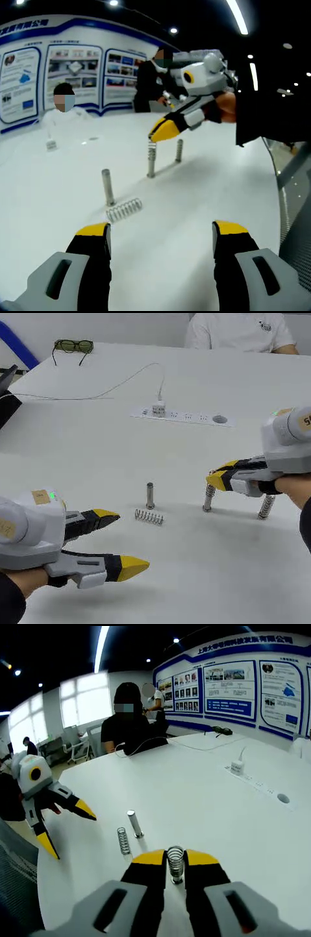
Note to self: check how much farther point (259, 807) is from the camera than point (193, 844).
3.4 cm
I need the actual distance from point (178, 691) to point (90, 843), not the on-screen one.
379.7 cm
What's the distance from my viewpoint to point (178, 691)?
300.2 cm
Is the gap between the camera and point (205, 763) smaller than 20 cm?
no
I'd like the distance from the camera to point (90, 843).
22.3 cm
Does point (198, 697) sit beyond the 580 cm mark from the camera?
no
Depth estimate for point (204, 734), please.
84.0 cm
